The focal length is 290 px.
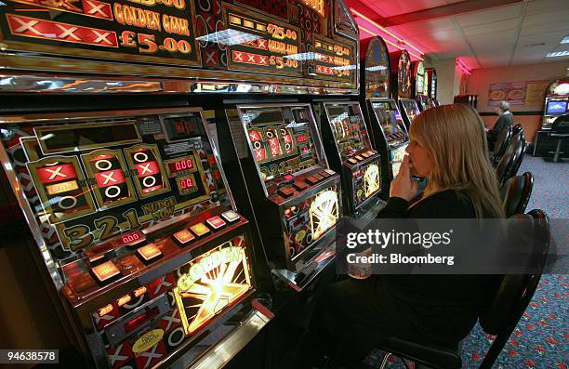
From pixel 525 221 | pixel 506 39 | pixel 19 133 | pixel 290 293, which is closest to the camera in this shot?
pixel 19 133

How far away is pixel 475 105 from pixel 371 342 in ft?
44.9

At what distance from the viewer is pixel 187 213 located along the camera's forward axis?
1206 millimetres

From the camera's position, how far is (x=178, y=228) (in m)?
1.13

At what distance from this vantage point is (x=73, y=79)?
905 millimetres

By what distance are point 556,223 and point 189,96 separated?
15.6 feet

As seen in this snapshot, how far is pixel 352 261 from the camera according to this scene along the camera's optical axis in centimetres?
194

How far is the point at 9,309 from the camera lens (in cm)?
104

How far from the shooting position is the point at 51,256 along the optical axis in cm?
84

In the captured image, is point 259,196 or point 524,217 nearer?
point 524,217

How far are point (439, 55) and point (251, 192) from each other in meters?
9.42

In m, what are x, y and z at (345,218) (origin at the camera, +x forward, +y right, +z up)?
(2.09, 0.44, -0.25)

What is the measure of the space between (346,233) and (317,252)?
418mm

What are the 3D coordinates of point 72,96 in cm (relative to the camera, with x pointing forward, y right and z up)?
(99, -72, 30)

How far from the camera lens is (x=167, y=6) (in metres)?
1.16

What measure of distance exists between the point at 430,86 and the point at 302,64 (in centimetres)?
491

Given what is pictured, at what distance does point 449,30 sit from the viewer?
5.91 m

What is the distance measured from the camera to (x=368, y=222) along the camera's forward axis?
7.90ft

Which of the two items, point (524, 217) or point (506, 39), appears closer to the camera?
point (524, 217)

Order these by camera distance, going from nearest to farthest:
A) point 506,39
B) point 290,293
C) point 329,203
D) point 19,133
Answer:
1. point 19,133
2. point 290,293
3. point 329,203
4. point 506,39

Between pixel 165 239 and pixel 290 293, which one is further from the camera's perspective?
pixel 290 293

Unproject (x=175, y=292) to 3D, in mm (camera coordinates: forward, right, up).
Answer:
(969, -366, -361)

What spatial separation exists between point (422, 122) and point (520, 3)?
503cm
